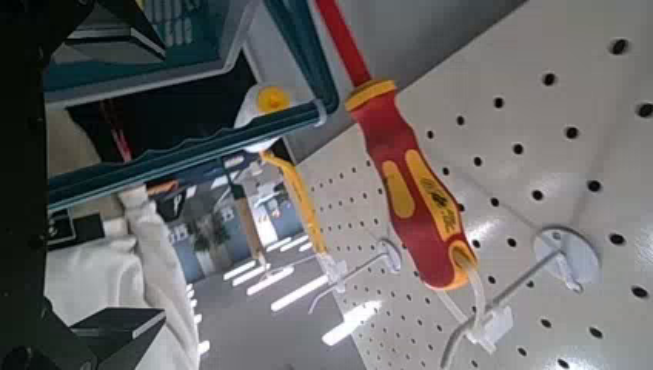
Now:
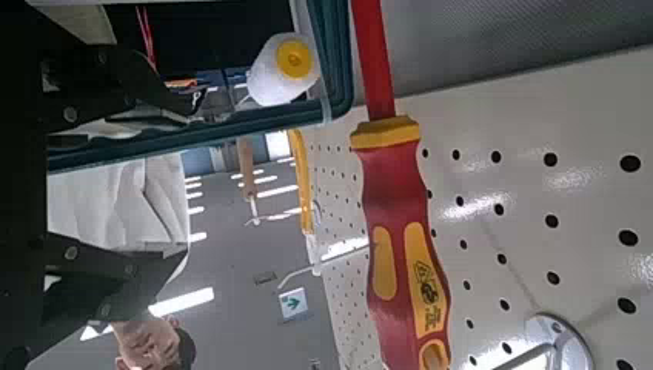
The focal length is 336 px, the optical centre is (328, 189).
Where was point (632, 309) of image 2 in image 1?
[597, 186]
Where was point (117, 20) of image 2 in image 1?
[96, 145]
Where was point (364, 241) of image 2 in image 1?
[377, 253]
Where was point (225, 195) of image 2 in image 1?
[221, 298]
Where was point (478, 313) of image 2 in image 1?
[495, 265]
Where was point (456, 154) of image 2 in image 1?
[430, 134]
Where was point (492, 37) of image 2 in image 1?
[426, 43]
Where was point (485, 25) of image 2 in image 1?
[419, 36]
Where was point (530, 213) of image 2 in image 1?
[500, 151]
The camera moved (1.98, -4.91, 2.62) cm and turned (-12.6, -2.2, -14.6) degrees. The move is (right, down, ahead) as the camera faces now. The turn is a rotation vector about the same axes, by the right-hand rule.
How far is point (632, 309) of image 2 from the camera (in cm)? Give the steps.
Same point in image 1: (597, 186)
Lens distortion: small
With the camera's turn undone = (597, 186) rotated by (12.6, 2.2, 14.6) degrees = (621, 183)
Shift in y = 183 − 309 = -126 px
Pixels from centre = 183 − 189 = -6 px
Depth = (focal length × move down − pixels from centre × move ahead) ÷ shift = (336 × (-4.91) − (-6) × 2.62) ÷ (-126) = (-1649.76 − (-15.72)) ÷ (-126) = -1634.04 ÷ (-126) = 13.0 cm
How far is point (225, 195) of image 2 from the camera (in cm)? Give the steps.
Same point in image 1: (221, 298)
Lens distortion: small
With the camera's turn undone = (221, 298) rotated by (12.6, 2.2, 14.6) degrees = (225, 194)
Shift in y = 194 − 195 = -1 px, too small to triangulate
Depth by eye ≈ 447.7 cm
